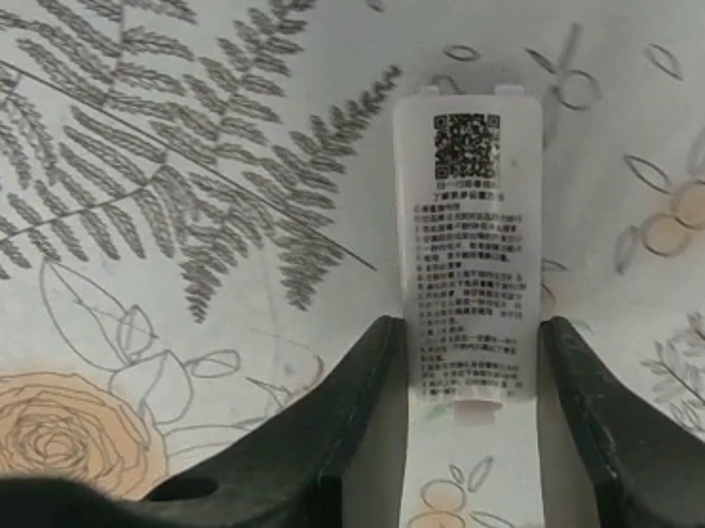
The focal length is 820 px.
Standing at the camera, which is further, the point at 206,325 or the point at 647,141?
the point at 206,325

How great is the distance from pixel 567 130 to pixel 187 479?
85mm

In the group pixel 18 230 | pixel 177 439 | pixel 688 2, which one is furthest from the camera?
pixel 177 439

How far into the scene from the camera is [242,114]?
0.455ft

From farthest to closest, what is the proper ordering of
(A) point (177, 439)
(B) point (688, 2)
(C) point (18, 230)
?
(A) point (177, 439), (C) point (18, 230), (B) point (688, 2)

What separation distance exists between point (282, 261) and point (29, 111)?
4.8cm

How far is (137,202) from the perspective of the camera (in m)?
0.148

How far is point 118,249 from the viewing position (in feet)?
0.503

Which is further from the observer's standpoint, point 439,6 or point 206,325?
point 206,325

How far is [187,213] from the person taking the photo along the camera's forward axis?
0.149m

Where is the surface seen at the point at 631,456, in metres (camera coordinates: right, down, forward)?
(0.028, 0.020, 0.081)

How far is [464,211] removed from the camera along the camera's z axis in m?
0.132

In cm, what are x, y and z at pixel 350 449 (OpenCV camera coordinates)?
(0.0, 2.0, 8.9)

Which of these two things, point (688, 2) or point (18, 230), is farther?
point (18, 230)

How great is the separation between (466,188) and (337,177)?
0.024 metres

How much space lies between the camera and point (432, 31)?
5.09 inches

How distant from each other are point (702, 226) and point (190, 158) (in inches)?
3.57

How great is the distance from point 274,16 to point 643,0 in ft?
0.191

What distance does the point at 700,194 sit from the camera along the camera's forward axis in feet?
0.454

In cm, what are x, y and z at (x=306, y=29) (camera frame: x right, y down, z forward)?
(-0.7, -3.7, 13.1)

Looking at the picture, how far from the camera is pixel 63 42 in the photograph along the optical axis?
136 mm

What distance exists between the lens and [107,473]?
0.589 feet
